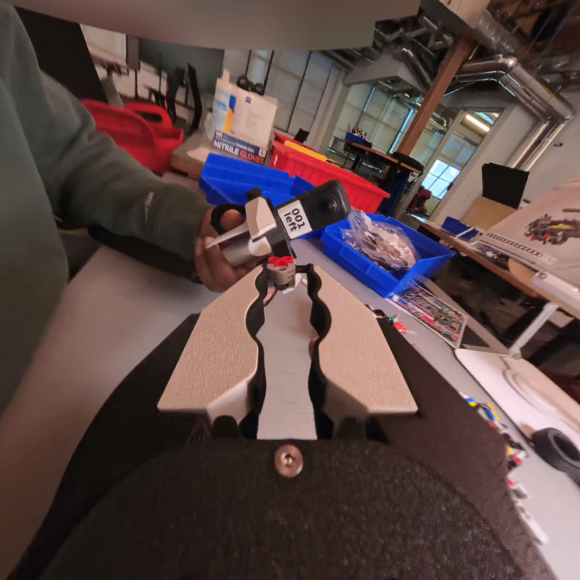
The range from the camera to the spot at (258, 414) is 21.2 cm.
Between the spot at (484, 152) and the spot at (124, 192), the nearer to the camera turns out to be the spot at (124, 192).
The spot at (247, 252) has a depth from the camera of 22.3 cm.
